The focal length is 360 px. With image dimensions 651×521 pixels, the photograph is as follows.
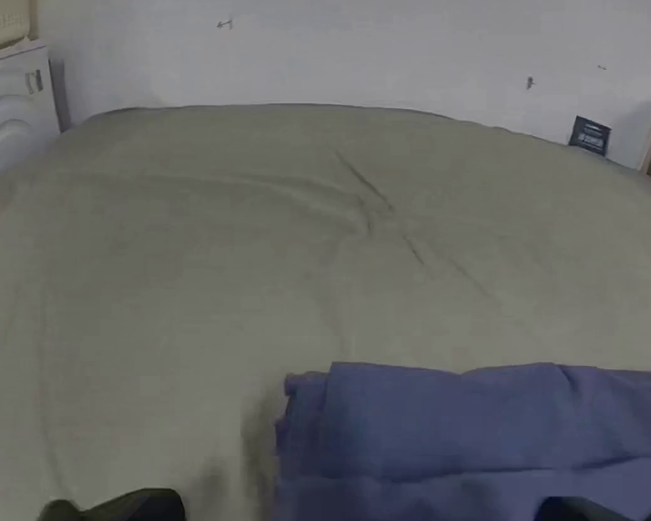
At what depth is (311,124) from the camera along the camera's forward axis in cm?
74.6

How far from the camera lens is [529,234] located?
0.384m

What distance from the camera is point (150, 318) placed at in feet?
0.794

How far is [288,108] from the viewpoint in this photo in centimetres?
95.6

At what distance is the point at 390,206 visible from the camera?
0.399m

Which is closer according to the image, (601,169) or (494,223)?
(494,223)

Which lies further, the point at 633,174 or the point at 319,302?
the point at 633,174

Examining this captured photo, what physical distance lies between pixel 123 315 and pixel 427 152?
553mm

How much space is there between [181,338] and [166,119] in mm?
798

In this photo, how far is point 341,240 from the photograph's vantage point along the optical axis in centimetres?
33.2

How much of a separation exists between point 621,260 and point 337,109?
80.2 cm

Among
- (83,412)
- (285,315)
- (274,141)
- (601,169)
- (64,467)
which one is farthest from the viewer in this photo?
(601,169)

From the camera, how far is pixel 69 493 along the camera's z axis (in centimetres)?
13.3

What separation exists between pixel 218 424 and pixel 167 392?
4.1 cm

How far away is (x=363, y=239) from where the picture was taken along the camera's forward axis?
33.7cm

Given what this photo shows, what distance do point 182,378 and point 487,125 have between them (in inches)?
47.97

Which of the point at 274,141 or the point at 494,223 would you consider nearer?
the point at 494,223

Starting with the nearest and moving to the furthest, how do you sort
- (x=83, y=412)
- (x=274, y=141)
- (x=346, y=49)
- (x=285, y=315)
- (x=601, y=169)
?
(x=83, y=412)
(x=285, y=315)
(x=274, y=141)
(x=601, y=169)
(x=346, y=49)

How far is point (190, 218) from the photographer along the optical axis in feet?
1.184

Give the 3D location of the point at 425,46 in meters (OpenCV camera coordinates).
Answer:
(0.283, -0.683, 0.973)

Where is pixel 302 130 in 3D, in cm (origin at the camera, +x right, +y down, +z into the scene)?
(-4.7, -25.6, 68.1)

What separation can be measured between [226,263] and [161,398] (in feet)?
0.441

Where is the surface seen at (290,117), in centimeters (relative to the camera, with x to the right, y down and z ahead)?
(-8.6, -34.4, 81.9)
